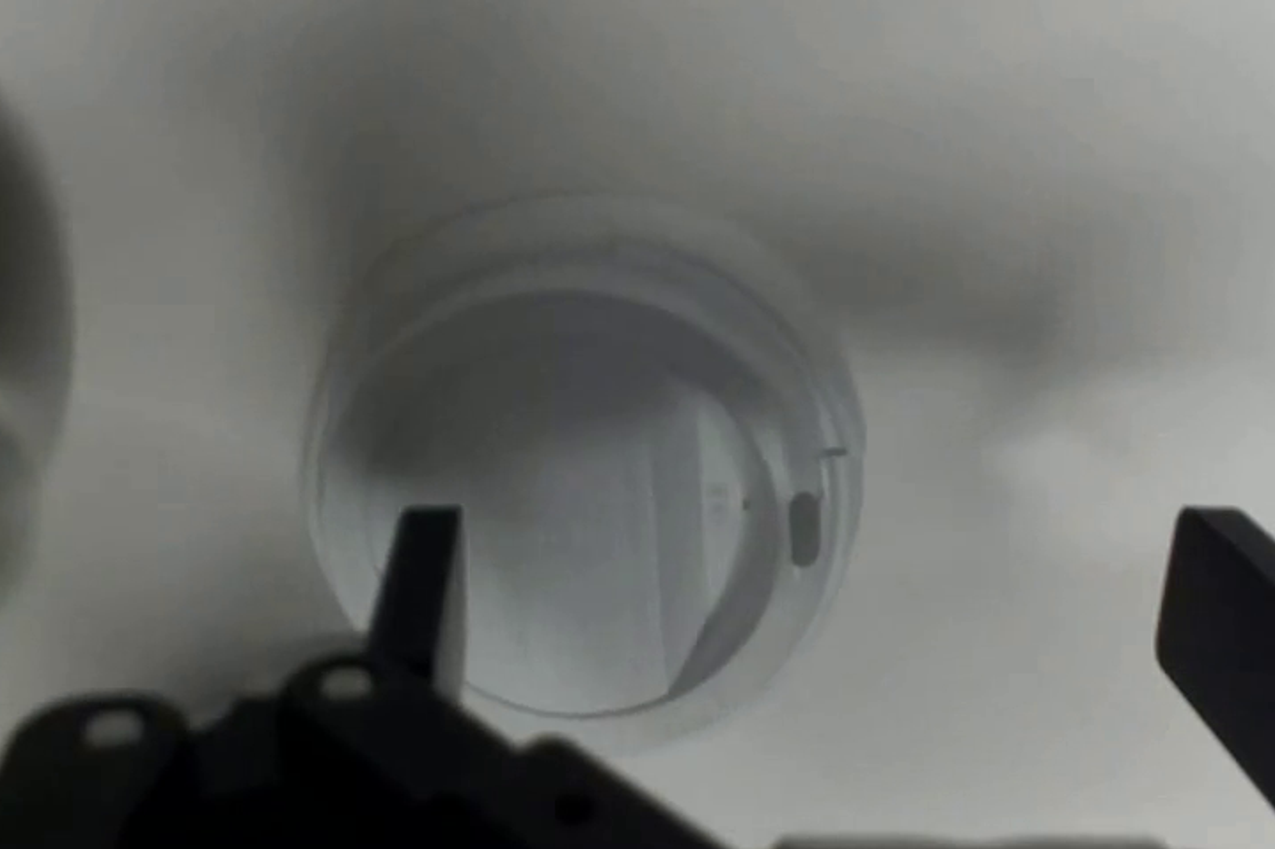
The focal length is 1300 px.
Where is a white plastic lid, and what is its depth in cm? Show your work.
Pixel: (582, 383)
Edges: (313, 424), (858, 510)
Size in pixels = √((858 - 313)² + (510 - 424)²) = 552 px
True size ≈ 8.2 cm
Distance = focal length · true size / size in pixels = 1300 · 8.2 / 552 = 19.3 cm
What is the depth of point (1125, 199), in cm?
18.0
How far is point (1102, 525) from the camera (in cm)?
19.8
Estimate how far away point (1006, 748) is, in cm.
21.4
